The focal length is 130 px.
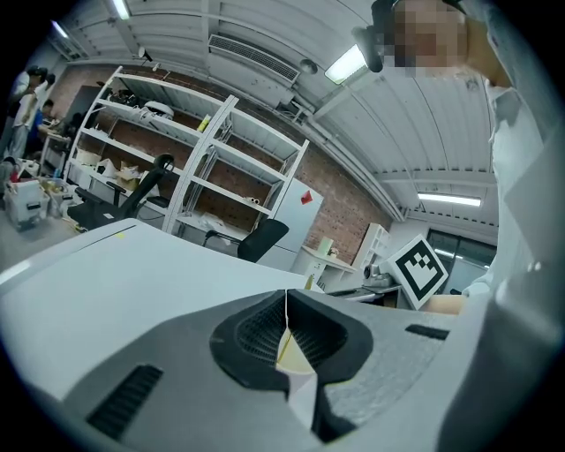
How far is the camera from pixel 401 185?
8.124 feet

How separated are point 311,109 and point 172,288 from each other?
243.7 cm

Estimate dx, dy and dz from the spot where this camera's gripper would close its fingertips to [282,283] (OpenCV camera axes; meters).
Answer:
(-0.015, 0.184, 0.394)

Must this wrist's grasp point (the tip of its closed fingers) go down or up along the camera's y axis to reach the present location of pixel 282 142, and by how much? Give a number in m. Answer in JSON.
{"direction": "up", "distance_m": 1.039}

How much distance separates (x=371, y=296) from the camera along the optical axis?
0.122m

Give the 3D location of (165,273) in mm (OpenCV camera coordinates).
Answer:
(-279, 116, 244)

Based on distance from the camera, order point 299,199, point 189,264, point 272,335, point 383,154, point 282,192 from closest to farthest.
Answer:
point 272,335 → point 189,264 → point 282,192 → point 299,199 → point 383,154

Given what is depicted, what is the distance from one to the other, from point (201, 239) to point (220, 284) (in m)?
1.787

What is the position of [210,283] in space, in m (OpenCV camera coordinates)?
(-0.192, 0.157, 0.308)

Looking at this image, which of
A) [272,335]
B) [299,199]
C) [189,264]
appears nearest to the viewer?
[272,335]

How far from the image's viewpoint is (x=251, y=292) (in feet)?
1.181

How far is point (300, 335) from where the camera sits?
0.077 metres

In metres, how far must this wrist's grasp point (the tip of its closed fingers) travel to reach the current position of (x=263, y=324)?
0.044

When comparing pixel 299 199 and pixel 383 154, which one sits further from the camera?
pixel 383 154

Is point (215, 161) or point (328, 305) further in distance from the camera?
point (215, 161)

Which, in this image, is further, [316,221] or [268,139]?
[316,221]

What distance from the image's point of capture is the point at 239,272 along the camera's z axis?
0.431 m

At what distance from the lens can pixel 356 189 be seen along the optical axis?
2785mm

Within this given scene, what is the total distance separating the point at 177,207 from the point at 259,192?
1.179 meters

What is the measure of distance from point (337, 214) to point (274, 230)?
6.831ft

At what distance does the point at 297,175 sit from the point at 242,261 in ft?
6.676

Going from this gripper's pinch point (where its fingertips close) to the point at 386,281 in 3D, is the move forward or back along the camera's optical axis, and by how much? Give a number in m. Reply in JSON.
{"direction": "forward", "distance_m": 0.021}

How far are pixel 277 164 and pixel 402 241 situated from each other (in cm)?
404.7

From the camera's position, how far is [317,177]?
2.369 meters

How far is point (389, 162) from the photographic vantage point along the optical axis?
2100 mm

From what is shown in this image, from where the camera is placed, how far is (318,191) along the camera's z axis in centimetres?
242.8

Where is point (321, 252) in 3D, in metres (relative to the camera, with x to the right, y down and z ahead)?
(0.697, 0.530, 2.375)
